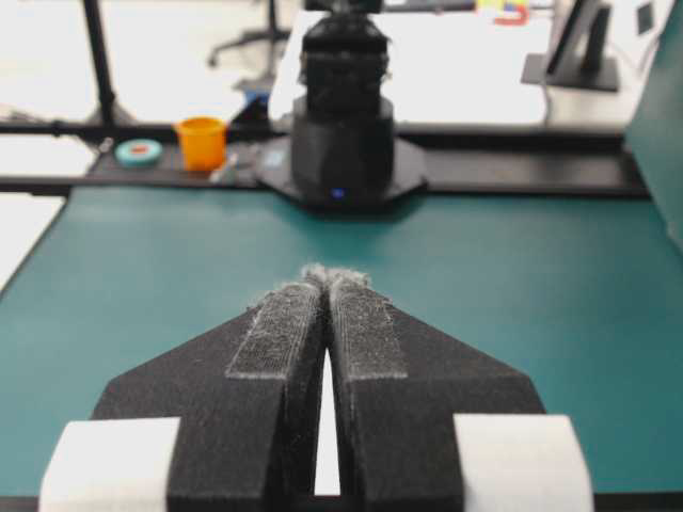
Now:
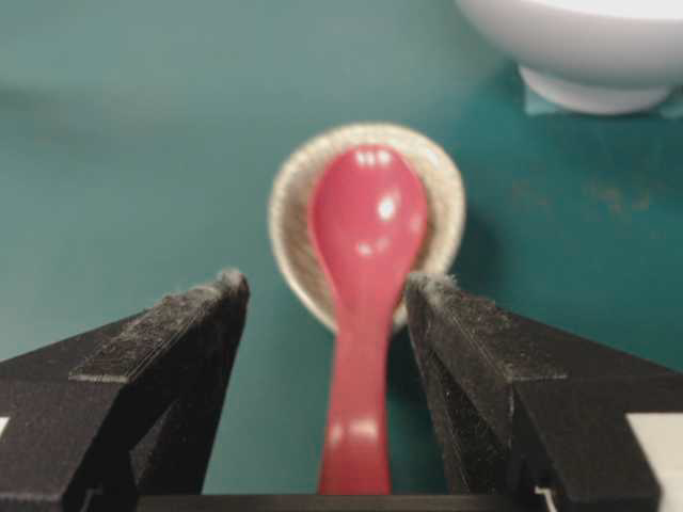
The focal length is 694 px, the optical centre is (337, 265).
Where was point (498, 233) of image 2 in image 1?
out of view
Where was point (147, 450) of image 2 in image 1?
on the gripper
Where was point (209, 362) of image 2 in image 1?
on the gripper
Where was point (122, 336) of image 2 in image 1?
on the gripper
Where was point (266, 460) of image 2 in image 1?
out of view
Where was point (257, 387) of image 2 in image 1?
out of view
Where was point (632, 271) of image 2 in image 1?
out of view
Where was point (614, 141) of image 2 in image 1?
out of view
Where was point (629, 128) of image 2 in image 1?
out of view
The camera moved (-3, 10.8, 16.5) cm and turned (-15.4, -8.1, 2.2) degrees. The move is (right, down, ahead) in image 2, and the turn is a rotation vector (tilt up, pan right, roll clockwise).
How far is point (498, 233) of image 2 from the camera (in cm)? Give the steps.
Same point in image 1: out of view, so can't triangulate
Depth ~ 24.5 cm
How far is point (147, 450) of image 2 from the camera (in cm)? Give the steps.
Same point in image 1: it moves with the camera, so can't triangulate
Depth ~ 11.9 cm
